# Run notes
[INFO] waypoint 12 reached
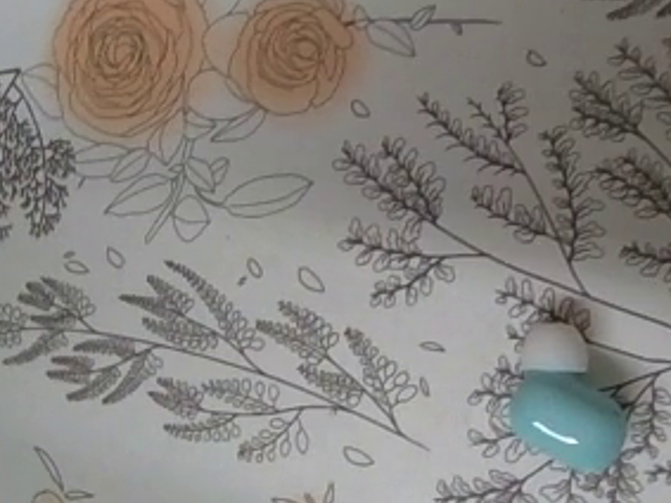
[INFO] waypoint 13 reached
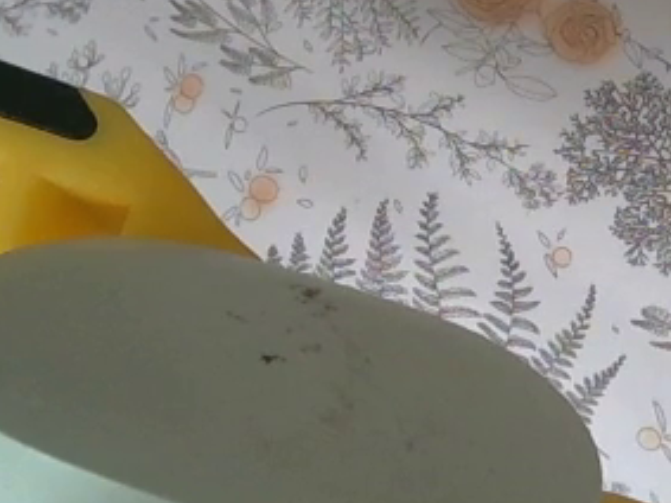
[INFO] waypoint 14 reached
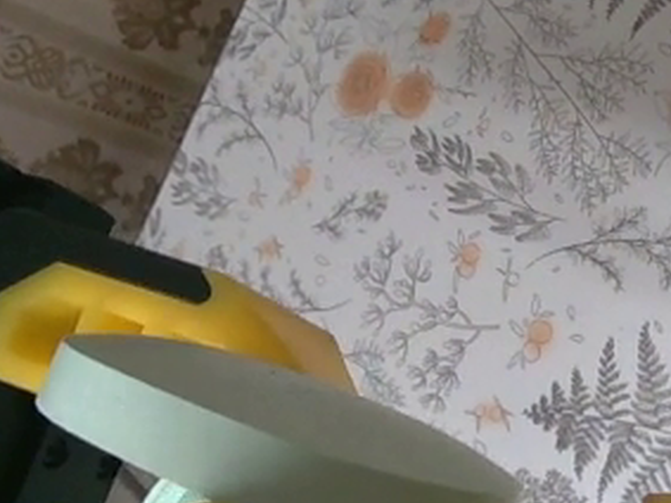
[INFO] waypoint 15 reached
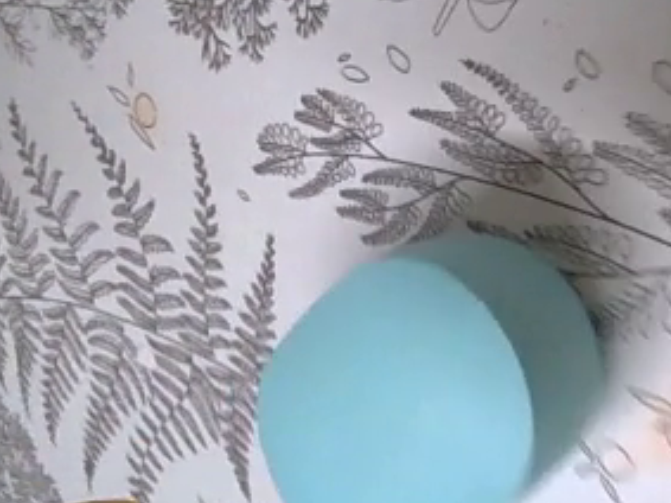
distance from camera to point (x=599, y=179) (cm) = 12.9
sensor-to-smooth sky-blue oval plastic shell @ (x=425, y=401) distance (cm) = 12.6
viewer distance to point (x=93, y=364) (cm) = 24.0
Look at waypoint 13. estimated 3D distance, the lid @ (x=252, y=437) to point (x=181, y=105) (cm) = 34.6
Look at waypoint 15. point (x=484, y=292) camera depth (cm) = 12.4
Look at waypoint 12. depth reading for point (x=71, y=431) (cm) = 21.7
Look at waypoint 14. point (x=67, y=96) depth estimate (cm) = 67.4
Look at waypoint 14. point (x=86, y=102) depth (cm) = 68.4
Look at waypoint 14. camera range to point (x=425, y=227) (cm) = 48.5
